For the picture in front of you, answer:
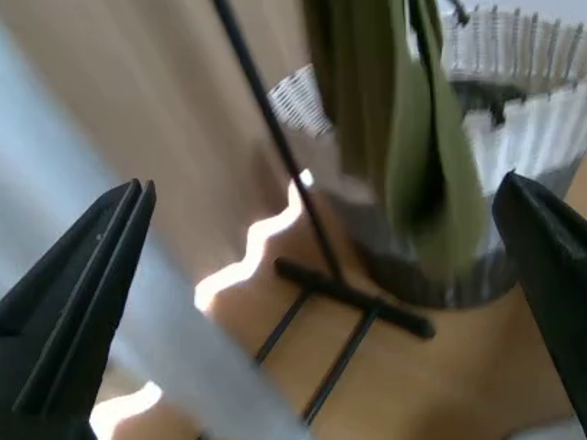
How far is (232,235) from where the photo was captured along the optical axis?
1.022m

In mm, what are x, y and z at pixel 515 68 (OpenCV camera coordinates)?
(400, -274, 847)

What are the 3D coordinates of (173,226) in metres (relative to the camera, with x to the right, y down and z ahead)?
(-0.228, 0.012, 0.886)

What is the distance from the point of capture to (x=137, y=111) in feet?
2.509

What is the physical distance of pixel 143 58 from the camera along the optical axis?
747 millimetres

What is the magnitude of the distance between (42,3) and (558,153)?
0.718m

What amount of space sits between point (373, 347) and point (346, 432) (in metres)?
0.173

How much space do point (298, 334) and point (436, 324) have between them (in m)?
0.280

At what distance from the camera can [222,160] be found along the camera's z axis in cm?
93.7

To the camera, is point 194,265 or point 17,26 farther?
point 194,265

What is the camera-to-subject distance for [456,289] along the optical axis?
87.7cm

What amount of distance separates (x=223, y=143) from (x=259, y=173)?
13.7 cm

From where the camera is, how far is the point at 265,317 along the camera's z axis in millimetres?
1028

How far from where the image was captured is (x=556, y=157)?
0.633m

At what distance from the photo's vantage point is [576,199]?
106.8cm

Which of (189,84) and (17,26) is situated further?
(189,84)

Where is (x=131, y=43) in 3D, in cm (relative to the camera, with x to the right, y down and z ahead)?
(-25.3, -27.5, 72.5)

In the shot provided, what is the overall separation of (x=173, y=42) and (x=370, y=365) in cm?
69.5

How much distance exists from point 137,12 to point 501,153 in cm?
57.5

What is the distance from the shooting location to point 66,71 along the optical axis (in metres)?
0.661
